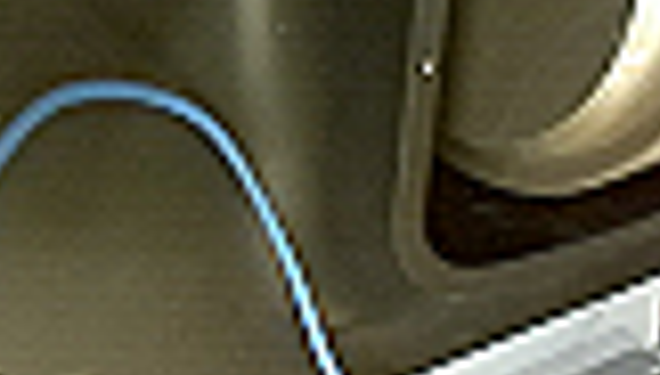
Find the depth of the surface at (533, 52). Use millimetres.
~178 millimetres.
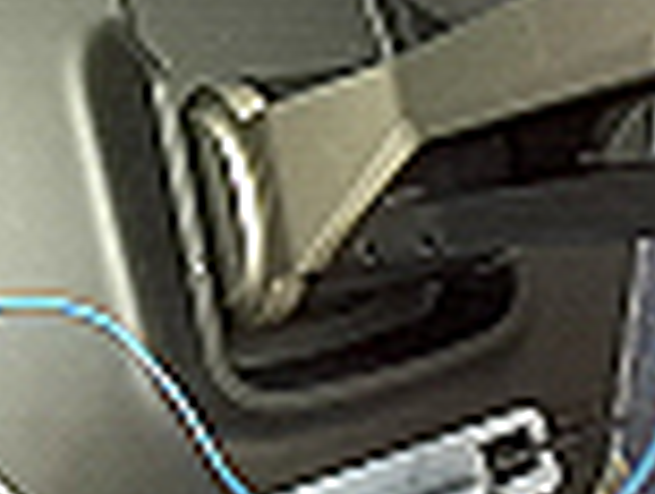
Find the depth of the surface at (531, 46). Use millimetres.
~229 millimetres.
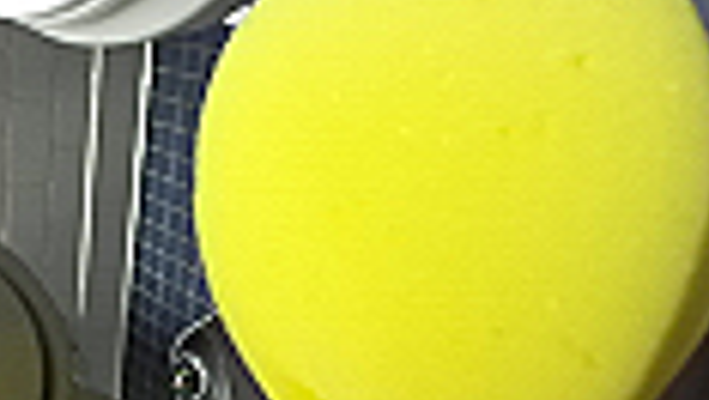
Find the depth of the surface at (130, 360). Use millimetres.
~1078 millimetres.
